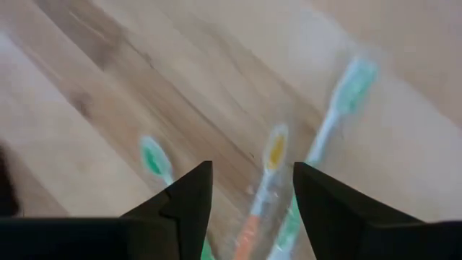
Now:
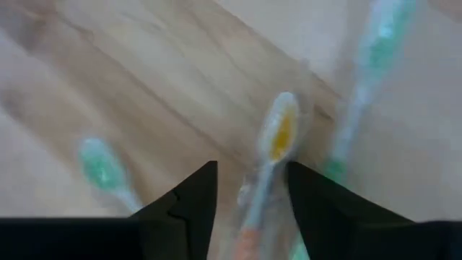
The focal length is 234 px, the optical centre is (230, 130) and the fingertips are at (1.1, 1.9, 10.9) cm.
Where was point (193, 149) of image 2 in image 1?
[219, 150]
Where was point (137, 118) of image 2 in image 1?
[182, 125]
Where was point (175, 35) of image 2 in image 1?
[213, 67]
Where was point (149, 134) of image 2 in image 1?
[189, 137]
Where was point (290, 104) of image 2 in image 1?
[282, 133]
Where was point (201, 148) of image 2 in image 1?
[225, 150]
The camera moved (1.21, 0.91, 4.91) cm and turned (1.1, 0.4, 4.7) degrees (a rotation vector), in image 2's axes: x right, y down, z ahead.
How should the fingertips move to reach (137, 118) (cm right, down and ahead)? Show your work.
Same point in image 1: (182, 125)
Lens distortion: small
Corrected for the turn = (182, 125) rotated by (-1.1, -0.4, -4.7) degrees = (180, 134)
Disparity in x = 180 - 137 = 43 px
Pixels from centre = 180 - 230 = -50 px
Depth = (focal length × move right - pixels from centre × move ahead) / disparity = (234 × 1.21 - (-50) × 4.91) / 43 = (283.14 - (-245.5)) / 43 = 528.64 / 43 = 12.3 cm
Right of the camera = (x - centre x) × depth / focal length = (137 - 230) × 12.3 / 234 = -4.9 cm
Down from the camera = (y - centre y) × depth / focal length = (118 - 130) × 12.3 / 234 = -0.6 cm
From the fingertips = (right, down, depth) - fingertips = (-4.9, -0.6, 12.3) - (1.1, 1.9, 10.9) = (-6.0, -2.5, 1.4) cm
If I closed now, would that point be between the fingertips? no
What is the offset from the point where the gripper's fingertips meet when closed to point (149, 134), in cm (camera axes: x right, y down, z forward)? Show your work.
Same point in image 1: (189, 137)
Lens distortion: small
Corrected for the turn = (189, 137) rotated by (-1.1, -0.4, -4.7) degrees = (188, 145)
Disparity in x = 188 - 149 = 39 px
Pixels from centre = 188 - 230 = -42 px
Depth = (focal length × move right - pixels from centre × move ahead) / disparity = (234 × 1.21 - (-42) × 4.91) / 39 = (283.14 - (-206.22)) / 39 = 489.36 / 39 = 12.5 cm
Right of the camera = (x - centre x) × depth / focal length = (149 - 230) × 12.5 / 234 = -4.3 cm
Down from the camera = (y - centre y) × depth / focal length = (134 - 130) × 12.5 / 234 = 0.2 cm
From the fingertips = (right, down, depth) - fingertips = (-4.3, 0.2, 12.5) - (1.1, 1.9, 10.9) = (-5.4, -1.7, 1.6) cm
If I closed now, would that point be between the fingertips? no
